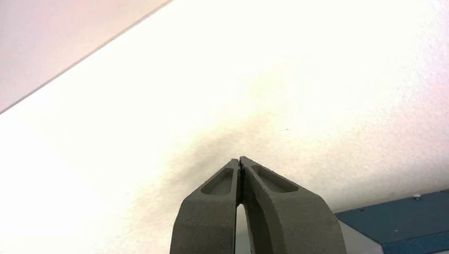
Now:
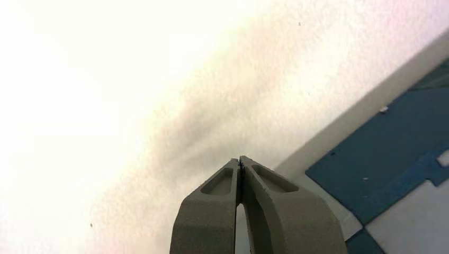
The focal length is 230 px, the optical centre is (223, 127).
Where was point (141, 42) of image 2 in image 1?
[165, 139]
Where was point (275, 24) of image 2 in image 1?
[271, 134]
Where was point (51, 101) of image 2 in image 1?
[85, 180]
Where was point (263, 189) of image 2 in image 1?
on the gripper
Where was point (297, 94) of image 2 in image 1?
hidden
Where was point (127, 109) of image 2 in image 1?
[146, 193]
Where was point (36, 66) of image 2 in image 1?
[79, 151]
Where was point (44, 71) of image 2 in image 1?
[84, 155]
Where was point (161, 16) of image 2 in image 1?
[183, 121]
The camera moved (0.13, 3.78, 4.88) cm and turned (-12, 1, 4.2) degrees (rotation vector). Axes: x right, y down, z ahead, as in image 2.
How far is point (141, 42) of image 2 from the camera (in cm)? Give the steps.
Match in image 1: (165, 139)
Lens distortion: small
Without the rotation = (165, 139) rotated by (12, -1, -4.2) degrees = (159, 95)
Disparity in y = 95 − 42 = 53 px
Pixels from centre = 95 − 127 = -32 px
Depth = (focal length × move down − pixels from centre × move ahead) / disparity = (230 × 3.78 − (-32) × 4.88) / 53 = (869.4 − (-156.16)) / 53 = 1025.56 / 53 = 19.4 cm
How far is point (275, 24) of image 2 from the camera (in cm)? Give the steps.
Match in image 1: (271, 134)
Lens distortion: small
Without the rotation = (271, 134) rotated by (12, -1, -4.2) degrees = (266, 82)
Disparity in y = 82 − 24 = 58 px
Pixels from centre = 82 − 127 = -45 px
Depth = (focal length × move down − pixels from centre × move ahead) / disparity = (230 × 3.78 − (-45) × 4.88) / 58 = (869.4 − (-219.6)) / 58 = 1089 / 58 = 18.8 cm
